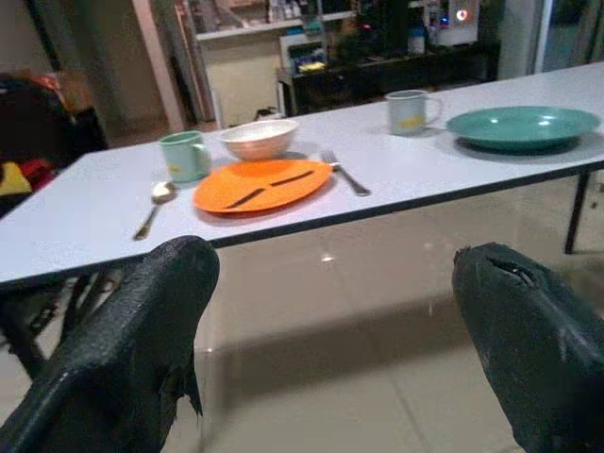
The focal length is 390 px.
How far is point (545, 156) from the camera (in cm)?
56.5
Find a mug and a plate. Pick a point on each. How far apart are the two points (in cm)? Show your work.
Mug: pixel (185, 153), depth ~ 65.7 cm
Plate: pixel (286, 181), depth ~ 60.2 cm
Difference in the image plane ~ 18.3 cm
Depth difference = 65.7 - 60.2 = 5.5 cm
Total distance = sqrt(difference in the image plane**2 + depth difference**2) = sqrt(18.3**2 + 5.5**2) = 19.1 cm
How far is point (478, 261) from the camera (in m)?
0.089
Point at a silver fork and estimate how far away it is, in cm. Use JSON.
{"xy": [327, 156], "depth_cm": 69.2}
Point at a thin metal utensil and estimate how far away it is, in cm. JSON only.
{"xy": [164, 191], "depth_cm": 61.2}
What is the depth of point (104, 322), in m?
0.063
